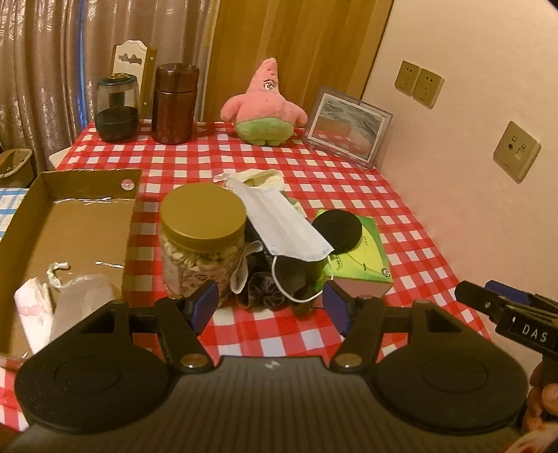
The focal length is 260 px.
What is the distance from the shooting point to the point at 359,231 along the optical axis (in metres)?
0.35

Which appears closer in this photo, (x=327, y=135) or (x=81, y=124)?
(x=327, y=135)

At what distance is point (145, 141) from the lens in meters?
0.57

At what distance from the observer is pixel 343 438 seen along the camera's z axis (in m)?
0.04

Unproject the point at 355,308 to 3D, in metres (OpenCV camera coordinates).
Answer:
(0.032, 0.034, 0.102)

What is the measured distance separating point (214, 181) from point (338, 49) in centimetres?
55.1

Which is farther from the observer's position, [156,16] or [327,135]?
[156,16]

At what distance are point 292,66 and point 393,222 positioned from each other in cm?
51.3

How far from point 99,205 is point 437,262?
673 mm

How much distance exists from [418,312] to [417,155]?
61.7 centimetres

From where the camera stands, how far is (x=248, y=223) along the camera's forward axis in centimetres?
31.6

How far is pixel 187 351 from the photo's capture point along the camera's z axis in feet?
0.21

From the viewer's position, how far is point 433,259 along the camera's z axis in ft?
1.61

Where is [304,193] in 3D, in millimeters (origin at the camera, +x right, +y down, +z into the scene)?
(53, -69, 551)

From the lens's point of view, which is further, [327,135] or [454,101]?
[327,135]

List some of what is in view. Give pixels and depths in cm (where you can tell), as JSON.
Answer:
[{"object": "cardboard box", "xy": [67, 223], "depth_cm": 33.8}, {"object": "white face mask", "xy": [282, 223]}, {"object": "red-checked tablecloth", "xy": [349, 181], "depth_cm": 63.3}, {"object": "gold-lidded jar", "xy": [203, 237], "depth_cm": 23.6}, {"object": "green tissue box", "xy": [363, 259], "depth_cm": 32.6}]

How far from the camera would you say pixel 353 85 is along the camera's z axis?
74.3cm

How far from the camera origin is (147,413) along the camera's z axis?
3.9cm
